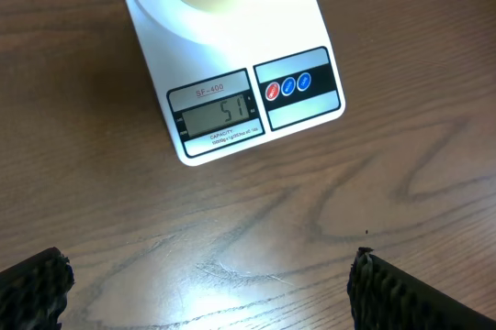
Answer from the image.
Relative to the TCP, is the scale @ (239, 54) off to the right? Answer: yep
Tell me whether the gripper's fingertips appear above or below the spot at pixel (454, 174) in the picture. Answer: below
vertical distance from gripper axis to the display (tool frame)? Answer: 0.005 m up
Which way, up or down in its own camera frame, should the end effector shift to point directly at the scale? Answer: up
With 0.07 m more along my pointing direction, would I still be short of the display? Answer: yep
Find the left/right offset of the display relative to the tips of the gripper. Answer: 0.010 m right
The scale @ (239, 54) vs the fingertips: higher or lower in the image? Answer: higher
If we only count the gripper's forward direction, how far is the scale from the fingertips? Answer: about 0.181 m
